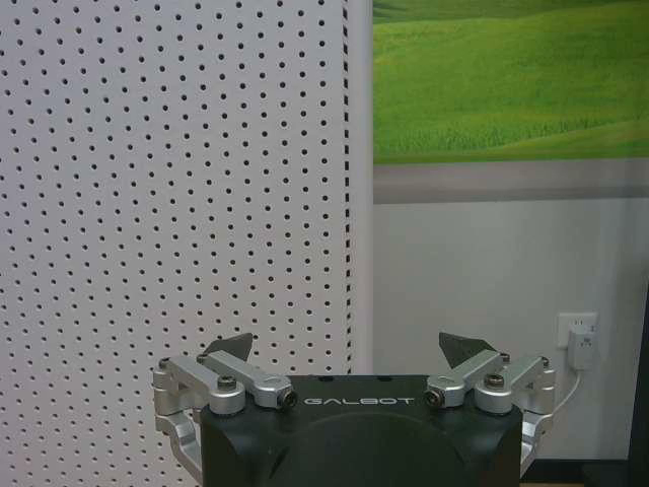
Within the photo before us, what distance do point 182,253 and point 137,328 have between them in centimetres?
9.1

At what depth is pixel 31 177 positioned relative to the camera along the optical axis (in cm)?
36.6

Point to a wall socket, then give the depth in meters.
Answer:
(565,327), 0.917 meters

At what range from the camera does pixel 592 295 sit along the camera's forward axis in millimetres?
907

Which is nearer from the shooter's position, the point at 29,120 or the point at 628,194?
the point at 29,120

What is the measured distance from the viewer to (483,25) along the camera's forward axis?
822mm

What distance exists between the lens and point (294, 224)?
36.6 centimetres

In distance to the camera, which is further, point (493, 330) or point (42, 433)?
point (493, 330)

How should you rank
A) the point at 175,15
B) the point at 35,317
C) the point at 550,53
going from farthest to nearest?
the point at 550,53 → the point at 35,317 → the point at 175,15

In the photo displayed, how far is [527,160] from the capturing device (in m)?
0.864

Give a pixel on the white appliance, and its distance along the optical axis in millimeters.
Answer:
(172, 203), 368 millimeters

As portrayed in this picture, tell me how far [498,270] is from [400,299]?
233mm

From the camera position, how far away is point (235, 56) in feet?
1.113

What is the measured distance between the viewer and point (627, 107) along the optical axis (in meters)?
0.835

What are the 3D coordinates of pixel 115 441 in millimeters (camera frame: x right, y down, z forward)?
(-221, 203, 418)

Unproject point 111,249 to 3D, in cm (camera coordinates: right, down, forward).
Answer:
(-20.2, 0.0, 37.7)

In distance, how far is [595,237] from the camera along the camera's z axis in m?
0.885

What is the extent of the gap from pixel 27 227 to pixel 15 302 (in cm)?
7.8

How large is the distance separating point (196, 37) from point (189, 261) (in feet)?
0.645
